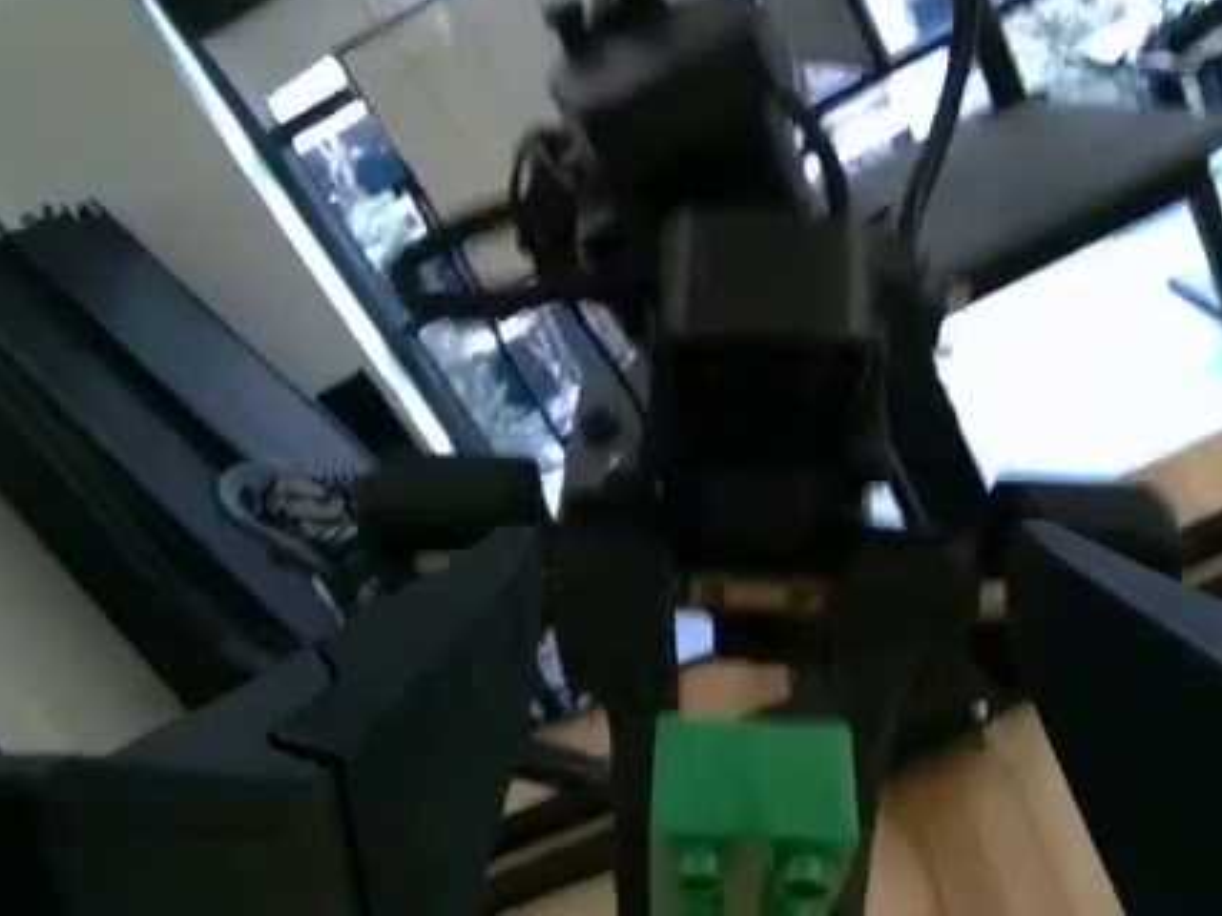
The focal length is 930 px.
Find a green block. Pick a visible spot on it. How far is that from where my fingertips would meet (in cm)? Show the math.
Where the fingertips would meet: at (784, 562), depth ~ 10.9 cm
Green block: at (751, 777), depth ~ 14.2 cm
Forward = object depth - fingertip depth = 14.2 - 10.9 = 3.3 cm
Right of the fingertips ~ -0.2 cm
Down from the fingertips ~ 3.9 cm
Distance = sqrt(forward**2 + right**2 + down**2) = sqrt(3.3**2 + (-0.2)**2 + 3.9**2) = 5.1 cm
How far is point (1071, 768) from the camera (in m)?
0.090
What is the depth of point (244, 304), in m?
3.258
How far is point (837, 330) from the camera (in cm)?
20.0
